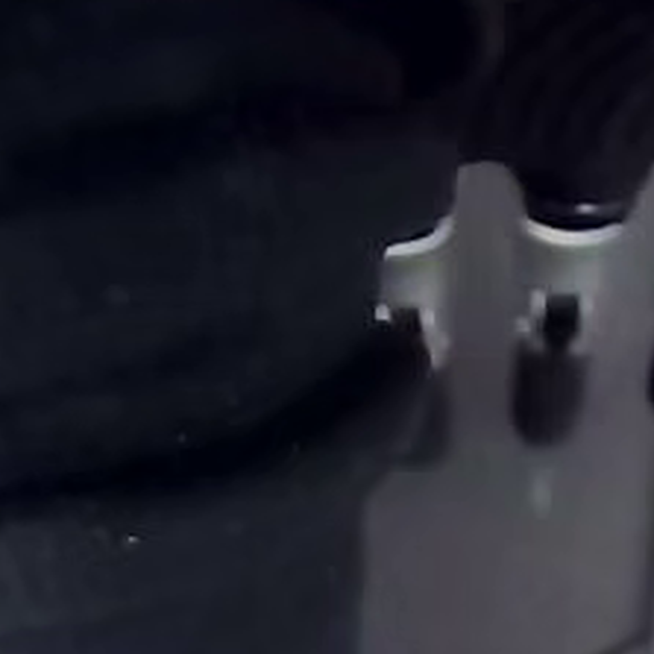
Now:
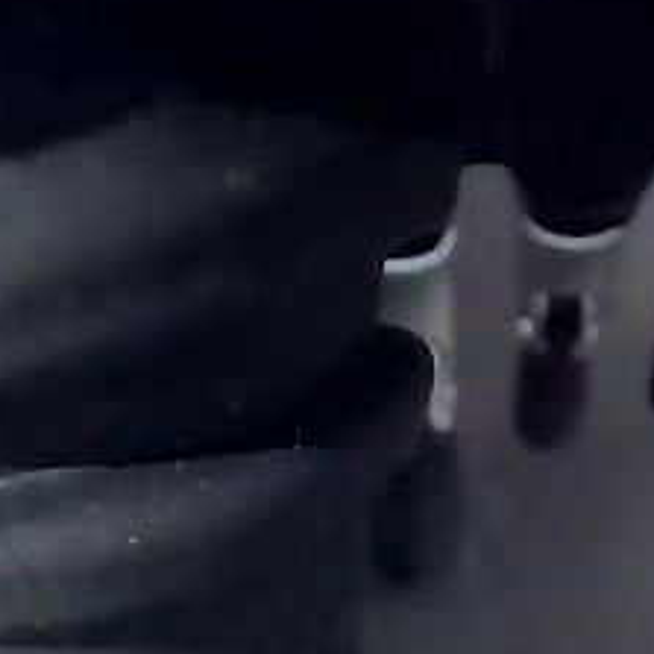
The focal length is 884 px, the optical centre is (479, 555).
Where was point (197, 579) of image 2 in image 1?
on the gripper
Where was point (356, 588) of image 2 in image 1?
on the gripper
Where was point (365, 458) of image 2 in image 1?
on the gripper
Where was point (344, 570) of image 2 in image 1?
on the gripper
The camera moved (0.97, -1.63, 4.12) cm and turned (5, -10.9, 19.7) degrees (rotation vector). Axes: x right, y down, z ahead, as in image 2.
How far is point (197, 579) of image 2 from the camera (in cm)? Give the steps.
Match in image 1: it moves with the camera, so can't triangulate
Estimated depth ≈ 5.8 cm
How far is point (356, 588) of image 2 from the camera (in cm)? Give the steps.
Match in image 1: it moves with the camera, so can't triangulate
Estimated depth ≈ 7.2 cm
